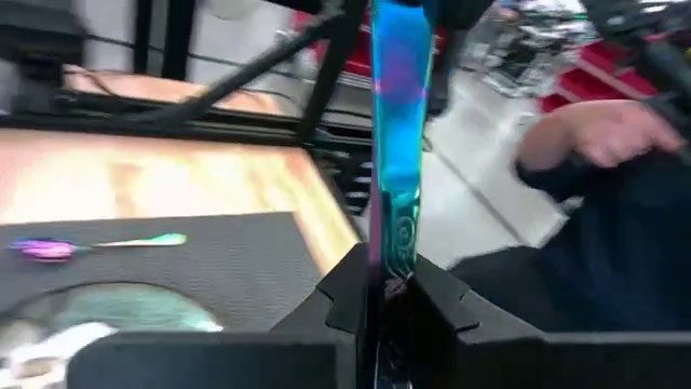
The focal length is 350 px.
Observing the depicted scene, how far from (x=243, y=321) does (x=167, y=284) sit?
0.084 meters

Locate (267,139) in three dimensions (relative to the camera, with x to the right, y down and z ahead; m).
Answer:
(-0.138, -0.100, 0.595)

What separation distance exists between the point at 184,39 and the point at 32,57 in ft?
1.640

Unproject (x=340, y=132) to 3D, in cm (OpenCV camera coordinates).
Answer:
(-1.5, -13.1, 69.5)

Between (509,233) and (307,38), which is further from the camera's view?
(509,233)

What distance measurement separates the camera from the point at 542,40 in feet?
10.830

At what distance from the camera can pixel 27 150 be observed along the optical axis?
0.402 metres

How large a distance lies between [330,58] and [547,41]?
3579mm

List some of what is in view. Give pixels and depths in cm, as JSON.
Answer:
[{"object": "iridescent blue-violet utensil", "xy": [396, 120], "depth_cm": 7.1}]

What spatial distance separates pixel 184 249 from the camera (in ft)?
1.266

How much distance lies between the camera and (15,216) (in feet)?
1.114

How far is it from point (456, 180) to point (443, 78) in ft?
6.166

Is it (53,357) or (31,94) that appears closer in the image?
(53,357)

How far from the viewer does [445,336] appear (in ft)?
0.201

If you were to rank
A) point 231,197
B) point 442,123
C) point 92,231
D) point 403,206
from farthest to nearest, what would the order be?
1. point 442,123
2. point 231,197
3. point 92,231
4. point 403,206

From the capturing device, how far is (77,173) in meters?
0.406

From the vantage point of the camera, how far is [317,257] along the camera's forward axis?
0.454m

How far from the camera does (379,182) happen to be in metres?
0.074
